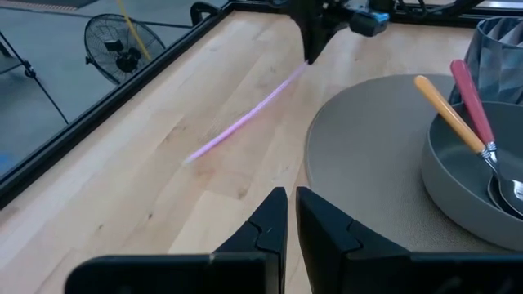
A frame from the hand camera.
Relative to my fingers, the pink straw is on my left.
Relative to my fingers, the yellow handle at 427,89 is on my right.
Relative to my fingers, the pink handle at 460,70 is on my right.
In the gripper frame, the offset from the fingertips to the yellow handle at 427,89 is 16.0 cm to the right, 2.1 cm up and 18.3 cm forward.
